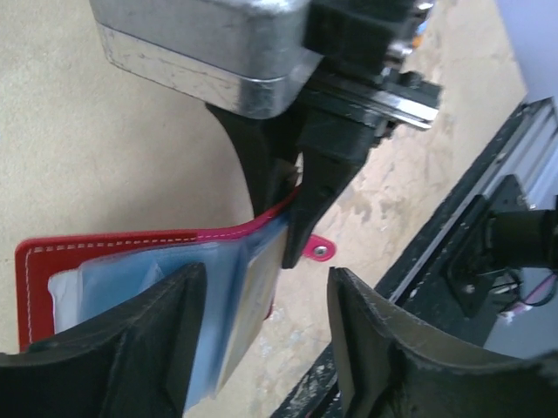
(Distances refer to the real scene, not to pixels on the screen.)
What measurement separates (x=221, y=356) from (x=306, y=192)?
3.36 inches

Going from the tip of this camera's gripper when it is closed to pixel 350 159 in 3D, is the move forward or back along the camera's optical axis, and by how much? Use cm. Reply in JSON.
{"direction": "back", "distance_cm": 3.3}

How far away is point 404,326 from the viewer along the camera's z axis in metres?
0.09

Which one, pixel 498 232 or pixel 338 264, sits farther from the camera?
pixel 498 232

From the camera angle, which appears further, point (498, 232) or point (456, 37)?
point (456, 37)

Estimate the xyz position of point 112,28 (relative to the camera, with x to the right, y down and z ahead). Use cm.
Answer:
(-3.1, -3.4, 7.0)

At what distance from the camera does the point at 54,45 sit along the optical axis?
8.09 inches

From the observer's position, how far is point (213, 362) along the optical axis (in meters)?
0.17

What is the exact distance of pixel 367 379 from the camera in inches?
3.22

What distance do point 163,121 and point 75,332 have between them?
177 millimetres

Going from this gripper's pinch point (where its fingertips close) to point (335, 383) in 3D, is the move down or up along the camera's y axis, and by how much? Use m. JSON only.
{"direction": "down", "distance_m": 0.116}

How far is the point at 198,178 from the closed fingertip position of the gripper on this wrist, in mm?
118

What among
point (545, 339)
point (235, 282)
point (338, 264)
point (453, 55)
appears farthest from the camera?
point (545, 339)

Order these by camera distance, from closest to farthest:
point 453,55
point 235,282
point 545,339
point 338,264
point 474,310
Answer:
1. point 235,282
2. point 338,264
3. point 474,310
4. point 453,55
5. point 545,339

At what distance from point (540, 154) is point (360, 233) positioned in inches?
15.49

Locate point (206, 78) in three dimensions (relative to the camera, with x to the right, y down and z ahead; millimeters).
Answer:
(-13, -24, 69)

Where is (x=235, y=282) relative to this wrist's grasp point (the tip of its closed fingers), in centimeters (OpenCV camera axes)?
(-1.3, 0.5, 0.6)

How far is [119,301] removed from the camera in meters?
0.13

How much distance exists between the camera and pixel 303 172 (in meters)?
0.15

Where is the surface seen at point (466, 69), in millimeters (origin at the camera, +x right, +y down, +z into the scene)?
(226, -169, 448)

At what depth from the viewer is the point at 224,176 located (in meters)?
0.26

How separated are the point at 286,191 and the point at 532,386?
6.21 inches

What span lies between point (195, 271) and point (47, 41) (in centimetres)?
16.5

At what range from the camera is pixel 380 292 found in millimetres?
339

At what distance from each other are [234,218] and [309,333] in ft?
0.36

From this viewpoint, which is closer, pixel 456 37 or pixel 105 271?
pixel 105 271

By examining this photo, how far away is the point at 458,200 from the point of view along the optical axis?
0.42 m
